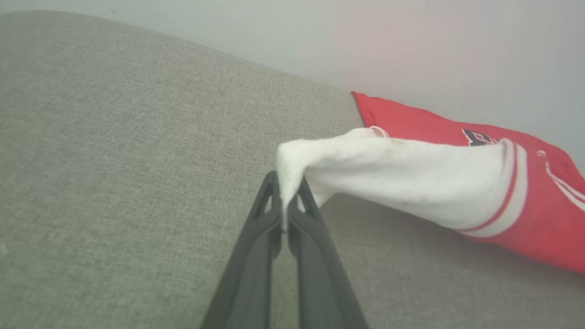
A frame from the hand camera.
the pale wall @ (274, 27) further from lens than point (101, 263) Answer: Yes.
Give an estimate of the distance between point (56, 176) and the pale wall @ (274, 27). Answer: 37.7 cm.
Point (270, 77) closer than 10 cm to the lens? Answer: No.
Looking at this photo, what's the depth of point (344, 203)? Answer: 17.8 cm.
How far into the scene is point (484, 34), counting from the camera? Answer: 40.2 cm.
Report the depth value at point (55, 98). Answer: 17.1 cm.
